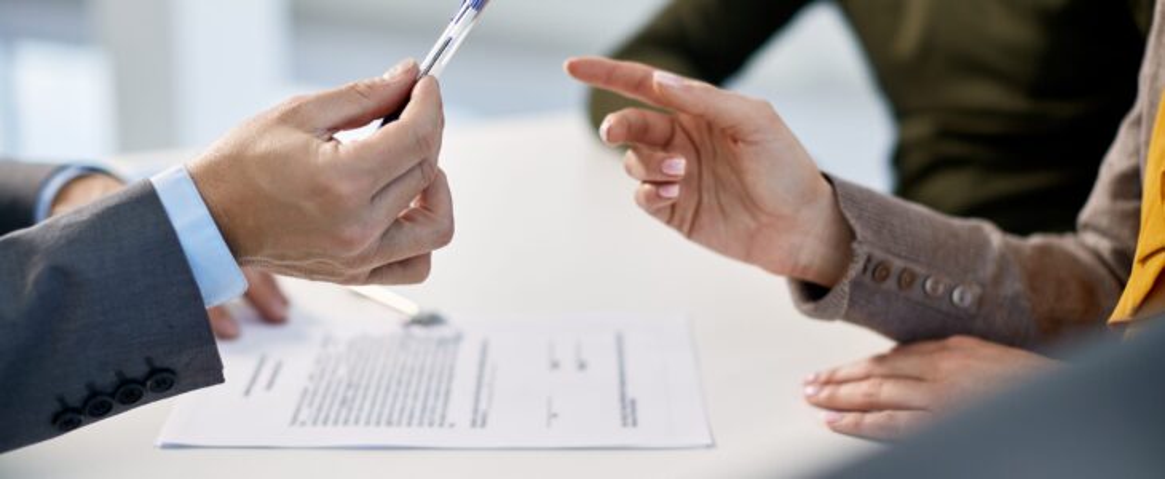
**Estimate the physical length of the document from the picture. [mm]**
Roughly 283 millimetres

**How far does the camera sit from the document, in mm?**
Roughly 1043 millimetres

